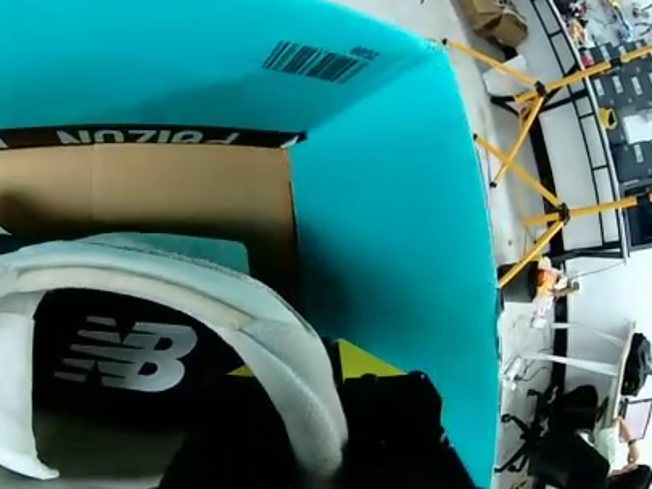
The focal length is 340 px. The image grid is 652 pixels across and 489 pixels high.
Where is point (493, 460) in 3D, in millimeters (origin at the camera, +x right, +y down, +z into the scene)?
(74, 98, 114)

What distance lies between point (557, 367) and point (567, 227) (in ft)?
3.796

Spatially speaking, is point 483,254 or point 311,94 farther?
point 311,94

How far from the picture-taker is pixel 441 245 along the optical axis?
135 mm

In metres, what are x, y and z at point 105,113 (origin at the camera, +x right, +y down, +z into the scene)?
(-0.110, -0.063, 0.133)

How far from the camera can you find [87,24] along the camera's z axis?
0.070 m

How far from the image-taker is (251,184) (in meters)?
0.226

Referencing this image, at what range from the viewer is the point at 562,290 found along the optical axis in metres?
1.459

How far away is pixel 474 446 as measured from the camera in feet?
0.407

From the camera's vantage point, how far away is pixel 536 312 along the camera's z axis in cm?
200.8

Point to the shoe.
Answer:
(23, 369)

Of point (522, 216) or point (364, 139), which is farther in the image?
point (522, 216)

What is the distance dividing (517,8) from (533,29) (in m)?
0.246

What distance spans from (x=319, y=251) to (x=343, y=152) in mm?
67

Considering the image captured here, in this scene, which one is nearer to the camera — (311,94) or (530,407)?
(311,94)

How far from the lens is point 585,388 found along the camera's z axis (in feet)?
5.928

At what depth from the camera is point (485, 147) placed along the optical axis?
1715 millimetres

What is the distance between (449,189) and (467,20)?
9.091 ft
